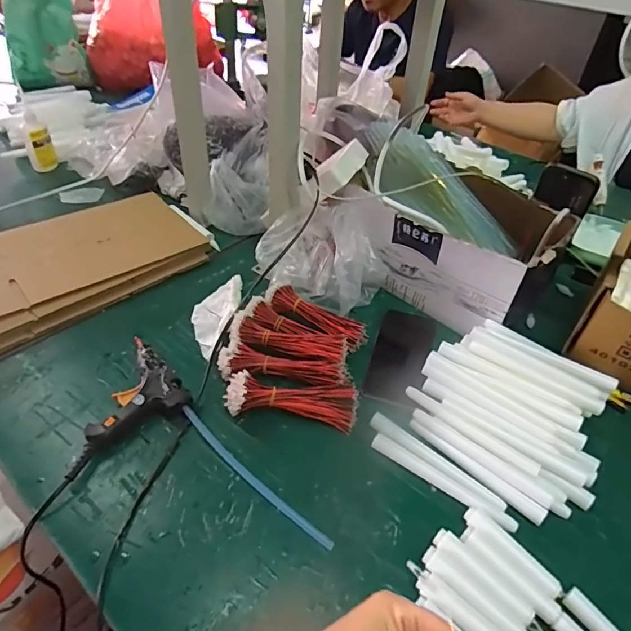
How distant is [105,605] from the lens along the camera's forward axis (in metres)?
0.356

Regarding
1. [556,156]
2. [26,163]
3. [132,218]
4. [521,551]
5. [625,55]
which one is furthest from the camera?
[556,156]

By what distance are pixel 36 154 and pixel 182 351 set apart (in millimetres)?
591

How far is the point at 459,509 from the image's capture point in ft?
1.398

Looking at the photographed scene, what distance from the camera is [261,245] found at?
2.048 ft

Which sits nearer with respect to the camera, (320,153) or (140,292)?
(140,292)

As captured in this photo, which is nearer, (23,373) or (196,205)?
(23,373)

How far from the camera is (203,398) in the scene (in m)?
0.507

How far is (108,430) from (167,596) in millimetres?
171

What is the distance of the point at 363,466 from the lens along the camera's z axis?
464 millimetres

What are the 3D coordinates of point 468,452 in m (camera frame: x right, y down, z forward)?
(0.160, 0.143, 0.470)

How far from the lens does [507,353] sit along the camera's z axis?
0.529 m

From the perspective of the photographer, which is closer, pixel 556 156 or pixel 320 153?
pixel 320 153

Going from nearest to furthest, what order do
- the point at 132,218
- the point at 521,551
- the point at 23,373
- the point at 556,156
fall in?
the point at 521,551 < the point at 23,373 < the point at 132,218 < the point at 556,156

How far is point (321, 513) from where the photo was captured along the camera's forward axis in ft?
1.394

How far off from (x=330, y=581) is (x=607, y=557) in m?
0.256

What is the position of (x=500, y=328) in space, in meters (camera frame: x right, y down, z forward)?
(0.230, 0.016, 0.558)

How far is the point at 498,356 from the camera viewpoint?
528 millimetres

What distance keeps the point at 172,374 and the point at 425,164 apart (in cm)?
47.8

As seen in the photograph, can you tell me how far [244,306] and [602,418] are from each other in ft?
1.481

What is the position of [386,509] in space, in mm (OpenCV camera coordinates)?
(68, 186, 431)

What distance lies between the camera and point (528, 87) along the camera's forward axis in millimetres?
2008

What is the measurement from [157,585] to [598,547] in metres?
0.395
